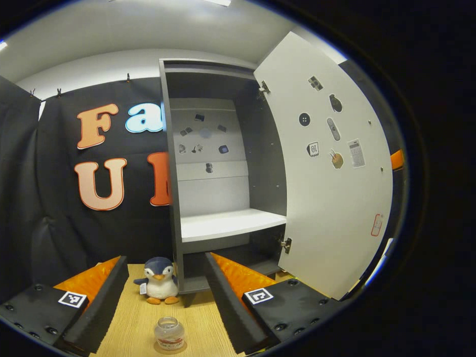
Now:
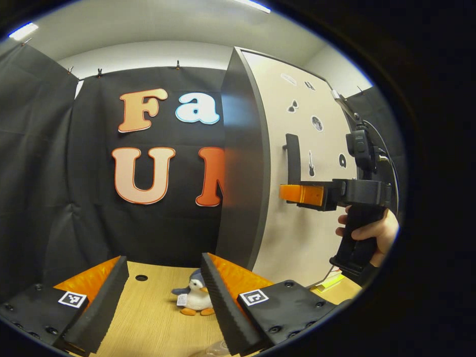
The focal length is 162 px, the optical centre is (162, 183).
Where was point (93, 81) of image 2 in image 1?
[53, 101]
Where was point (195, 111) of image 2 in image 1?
[143, 121]
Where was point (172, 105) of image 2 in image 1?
[123, 118]
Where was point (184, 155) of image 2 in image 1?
[135, 162]
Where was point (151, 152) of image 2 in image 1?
[106, 163]
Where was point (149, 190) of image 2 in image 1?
[109, 197]
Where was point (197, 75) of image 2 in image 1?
[145, 85]
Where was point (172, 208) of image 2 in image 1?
[131, 211]
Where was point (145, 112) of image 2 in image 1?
[99, 128]
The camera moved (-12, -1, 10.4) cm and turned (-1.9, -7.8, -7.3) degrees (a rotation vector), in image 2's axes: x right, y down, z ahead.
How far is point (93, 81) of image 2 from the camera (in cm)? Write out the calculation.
Same point in image 1: (53, 101)
Lens distortion: too large to triangulate
Depth by eye ≈ 87.8 cm
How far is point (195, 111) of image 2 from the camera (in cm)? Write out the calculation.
Same point in image 1: (143, 121)
Lens distortion: too large to triangulate
Depth by eye ≈ 78.8 cm
